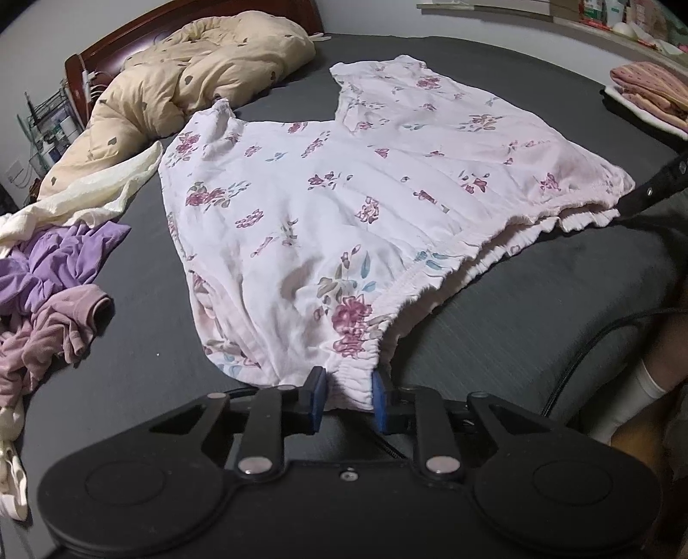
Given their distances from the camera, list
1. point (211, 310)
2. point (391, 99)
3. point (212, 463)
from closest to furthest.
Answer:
1. point (212, 463)
2. point (211, 310)
3. point (391, 99)

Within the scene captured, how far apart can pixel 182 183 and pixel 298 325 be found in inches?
12.24

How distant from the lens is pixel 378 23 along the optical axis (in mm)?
1078

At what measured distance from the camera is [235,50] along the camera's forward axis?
0.543 metres

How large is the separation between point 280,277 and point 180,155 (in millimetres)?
385

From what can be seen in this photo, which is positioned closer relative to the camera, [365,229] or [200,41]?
[365,229]

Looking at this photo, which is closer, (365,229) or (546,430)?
(546,430)

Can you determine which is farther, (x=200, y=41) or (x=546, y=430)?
(x=200, y=41)

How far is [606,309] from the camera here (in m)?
0.171

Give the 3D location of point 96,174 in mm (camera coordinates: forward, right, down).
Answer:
(444, -500, -238)

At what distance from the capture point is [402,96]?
0.452 metres

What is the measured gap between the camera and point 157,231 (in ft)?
1.052

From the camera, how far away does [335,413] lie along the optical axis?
16.1 cm

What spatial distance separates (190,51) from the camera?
0.663 metres

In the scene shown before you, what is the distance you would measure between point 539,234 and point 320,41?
1515 mm

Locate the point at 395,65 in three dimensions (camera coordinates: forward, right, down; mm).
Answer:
(588, 97, -524)

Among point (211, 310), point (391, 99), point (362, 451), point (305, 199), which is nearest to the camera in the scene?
point (362, 451)

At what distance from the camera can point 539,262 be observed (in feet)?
0.674

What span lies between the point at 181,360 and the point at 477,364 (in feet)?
0.643

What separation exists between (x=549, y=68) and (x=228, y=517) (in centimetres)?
91.4

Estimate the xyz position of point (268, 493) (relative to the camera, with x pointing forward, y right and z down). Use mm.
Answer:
(51, -16, 37)

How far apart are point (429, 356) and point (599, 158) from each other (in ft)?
1.012

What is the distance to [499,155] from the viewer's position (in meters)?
0.289
